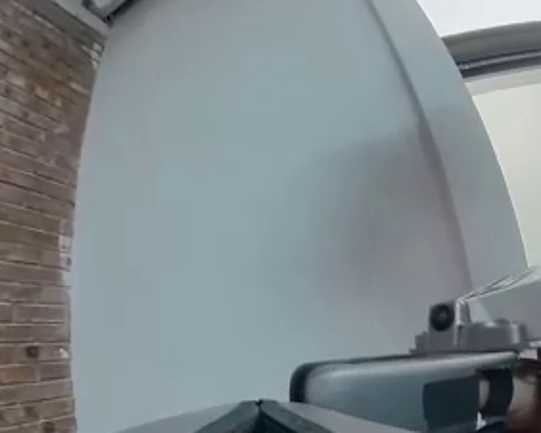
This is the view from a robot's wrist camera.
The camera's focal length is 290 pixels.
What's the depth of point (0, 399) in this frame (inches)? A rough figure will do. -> 19 in.
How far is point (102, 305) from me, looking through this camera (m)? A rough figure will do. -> 0.70 m.
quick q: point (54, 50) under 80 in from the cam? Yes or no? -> Yes.
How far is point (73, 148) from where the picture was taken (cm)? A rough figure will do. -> 94 cm.
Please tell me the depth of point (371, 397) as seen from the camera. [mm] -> 97 mm.
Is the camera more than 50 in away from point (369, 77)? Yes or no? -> No.
